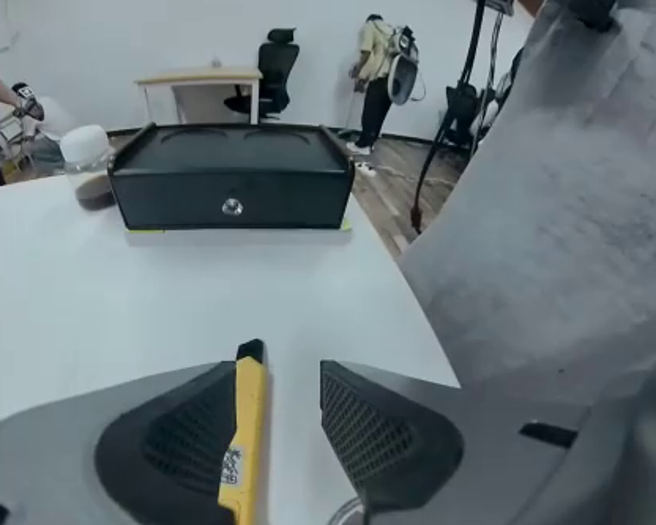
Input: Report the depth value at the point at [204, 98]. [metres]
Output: I'd say 2.009 metres.
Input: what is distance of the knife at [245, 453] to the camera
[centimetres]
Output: It's 11.3 centimetres away.
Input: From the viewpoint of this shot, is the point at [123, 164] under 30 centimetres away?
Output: Yes.
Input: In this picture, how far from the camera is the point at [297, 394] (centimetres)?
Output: About 16.1 centimetres from the camera.
